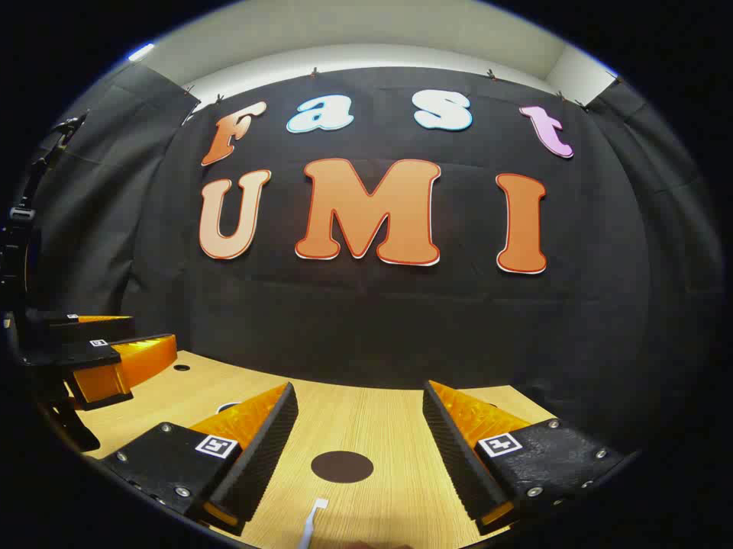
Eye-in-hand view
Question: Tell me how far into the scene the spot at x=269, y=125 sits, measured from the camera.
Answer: The camera is 62.5 centimetres from the spot at x=269, y=125.

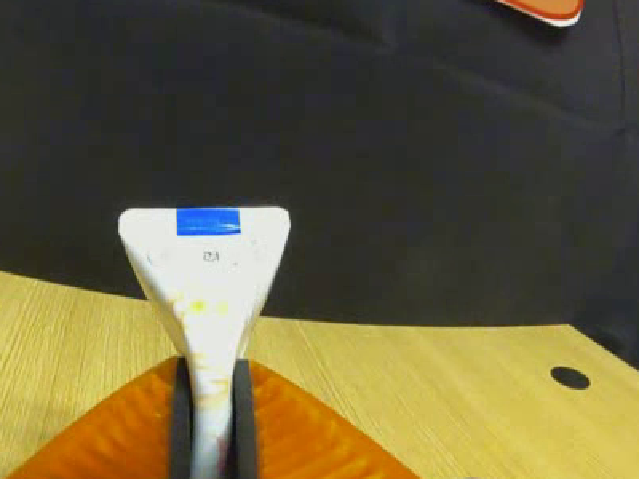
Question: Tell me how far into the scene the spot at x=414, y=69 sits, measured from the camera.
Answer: The camera is 47.1 centimetres from the spot at x=414, y=69.

